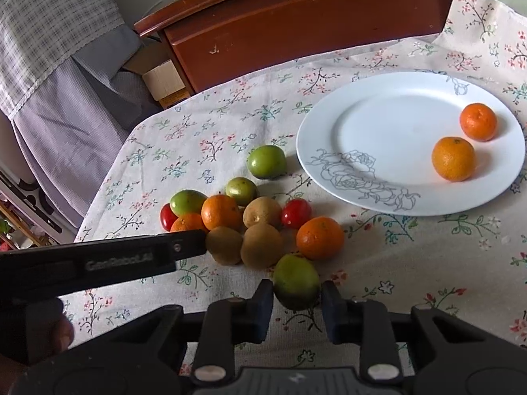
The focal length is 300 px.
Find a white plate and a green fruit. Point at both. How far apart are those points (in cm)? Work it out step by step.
White plate: pixel (364, 143), depth ≈ 24.7 cm
Green fruit: pixel (266, 161), depth ≈ 24.5 cm
Gap across the image ≈ 8.7 cm
Depth gap = 24.7 − 24.5 = 0.2 cm
Total distance = √(gap across the image² + depth gap²) = √(8.7² + 0.2²) = 8.7 cm
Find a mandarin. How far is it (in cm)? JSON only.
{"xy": [220, 209], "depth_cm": 21.6}
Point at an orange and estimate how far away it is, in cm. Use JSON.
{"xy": [479, 122], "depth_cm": 19.5}
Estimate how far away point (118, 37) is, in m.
0.491
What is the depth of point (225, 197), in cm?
22.3
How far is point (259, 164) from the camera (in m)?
0.246
